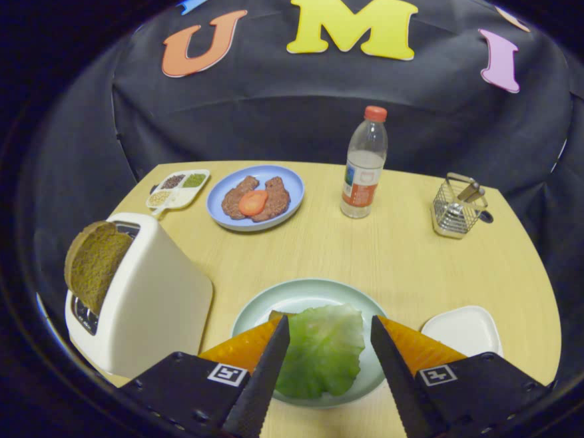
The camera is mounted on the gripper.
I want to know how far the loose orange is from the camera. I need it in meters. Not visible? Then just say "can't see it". can't see it
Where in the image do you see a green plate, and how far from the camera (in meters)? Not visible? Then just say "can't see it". (276,296), 0.279 meters
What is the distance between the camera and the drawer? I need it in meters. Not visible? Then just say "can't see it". can't see it
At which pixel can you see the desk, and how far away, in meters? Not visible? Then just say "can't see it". (395,255), 0.332 meters
